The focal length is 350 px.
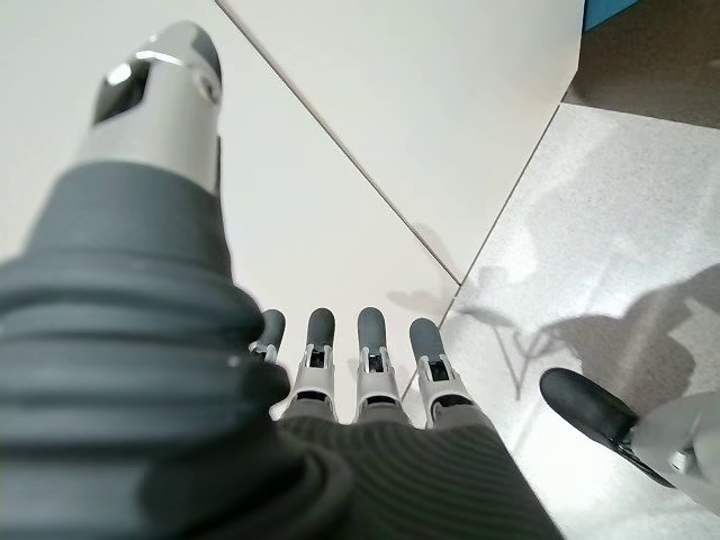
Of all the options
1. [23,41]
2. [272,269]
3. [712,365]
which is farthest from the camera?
[712,365]

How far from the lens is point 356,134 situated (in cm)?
26.0

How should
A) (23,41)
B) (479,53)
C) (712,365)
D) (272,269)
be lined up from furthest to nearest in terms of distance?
(712,365) → (479,53) → (272,269) → (23,41)

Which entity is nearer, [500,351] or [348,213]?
[348,213]

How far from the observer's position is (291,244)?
253 millimetres

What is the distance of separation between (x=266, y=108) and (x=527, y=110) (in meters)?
0.437

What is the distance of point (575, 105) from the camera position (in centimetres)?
66.3

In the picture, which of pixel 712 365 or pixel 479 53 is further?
pixel 712 365

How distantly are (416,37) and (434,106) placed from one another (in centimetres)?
6.8

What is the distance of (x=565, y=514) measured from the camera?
1.647ft

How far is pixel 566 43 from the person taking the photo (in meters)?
0.509

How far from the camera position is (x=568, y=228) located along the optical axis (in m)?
0.607

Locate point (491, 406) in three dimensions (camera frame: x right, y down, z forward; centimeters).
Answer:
(24.6, 25.2, 57.2)

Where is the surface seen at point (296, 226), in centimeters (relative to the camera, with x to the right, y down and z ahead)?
(-2.9, -1.6, 24.9)

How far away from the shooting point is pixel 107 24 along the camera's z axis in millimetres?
135

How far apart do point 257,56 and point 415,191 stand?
0.710 ft

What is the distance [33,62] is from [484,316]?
63.5cm

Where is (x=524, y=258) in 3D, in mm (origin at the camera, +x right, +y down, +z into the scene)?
(326, 16, 620)

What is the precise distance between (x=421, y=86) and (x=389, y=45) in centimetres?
5.6

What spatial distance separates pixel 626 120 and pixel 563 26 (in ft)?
0.842

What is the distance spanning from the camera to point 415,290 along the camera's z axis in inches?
17.83

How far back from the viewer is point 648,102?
61.3 centimetres

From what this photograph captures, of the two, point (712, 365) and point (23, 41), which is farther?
point (712, 365)
